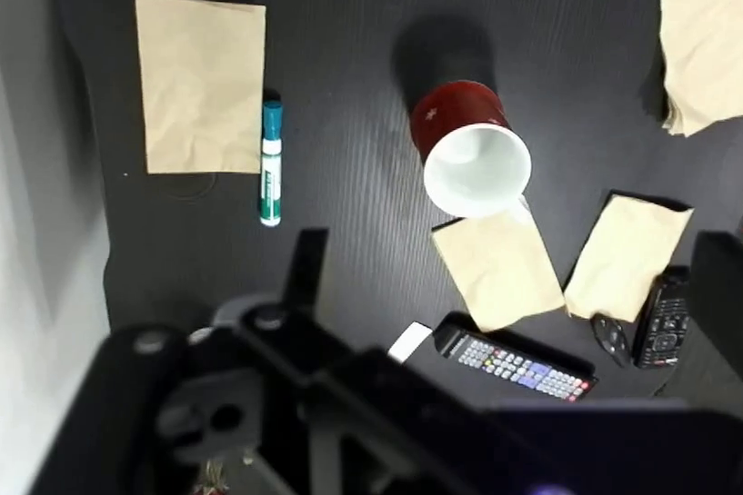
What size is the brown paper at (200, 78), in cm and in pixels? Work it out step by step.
True size: about 16.4 cm
Edges: (200, 0), (200, 172)
Size in pixels = 172 - 0 = 172 px
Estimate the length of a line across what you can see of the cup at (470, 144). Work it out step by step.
True size: about 12.8 cm
Edges: (454, 81), (488, 215)
Size in pixels = sqrt((488 - 454)^2 + (215 - 81)^2) = 138 px
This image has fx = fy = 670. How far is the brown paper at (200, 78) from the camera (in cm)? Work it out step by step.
Depth = focal length * true size / size in pixels = 670 * 16.4 / 172 = 63.9 cm
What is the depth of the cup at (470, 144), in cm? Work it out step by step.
Depth = focal length * true size / size in pixels = 670 * 12.8 / 138 = 62.1 cm
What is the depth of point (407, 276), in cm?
74.7
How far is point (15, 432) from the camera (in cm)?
77.7
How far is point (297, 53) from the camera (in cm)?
60.1
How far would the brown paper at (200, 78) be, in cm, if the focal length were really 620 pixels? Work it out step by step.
Depth = focal length * true size / size in pixels = 620 * 16.4 / 172 = 59.1 cm
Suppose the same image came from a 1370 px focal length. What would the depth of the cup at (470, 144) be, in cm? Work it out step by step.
Depth = focal length * true size / size in pixels = 1370 * 12.8 / 138 = 127.1 cm
